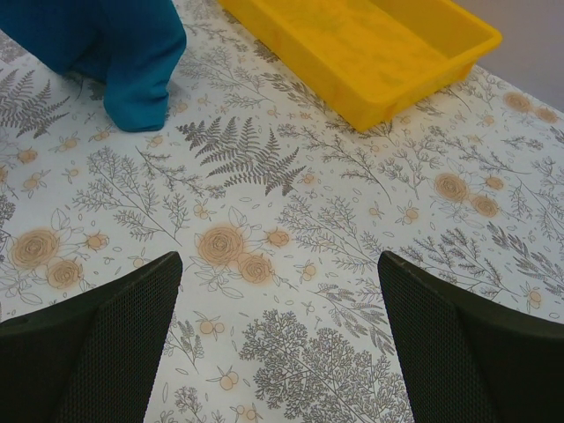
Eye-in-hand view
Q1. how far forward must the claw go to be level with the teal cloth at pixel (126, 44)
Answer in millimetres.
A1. Looks like 274 millimetres.

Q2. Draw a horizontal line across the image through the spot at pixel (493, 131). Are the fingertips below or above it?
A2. In the image, the fingertips are below the spot at pixel (493, 131).

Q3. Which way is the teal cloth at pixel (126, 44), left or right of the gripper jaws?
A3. I'd say left.

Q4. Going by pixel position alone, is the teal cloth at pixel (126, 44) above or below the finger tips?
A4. In the photo, the teal cloth at pixel (126, 44) is above the finger tips.

